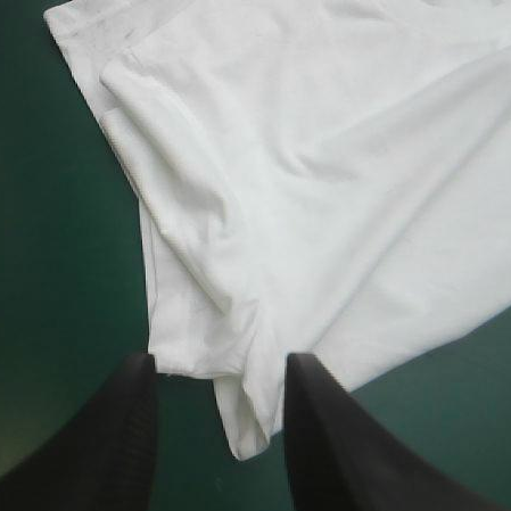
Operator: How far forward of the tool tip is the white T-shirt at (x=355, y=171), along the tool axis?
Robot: 25.6 centimetres
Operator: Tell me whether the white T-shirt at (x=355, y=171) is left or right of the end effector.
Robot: Right
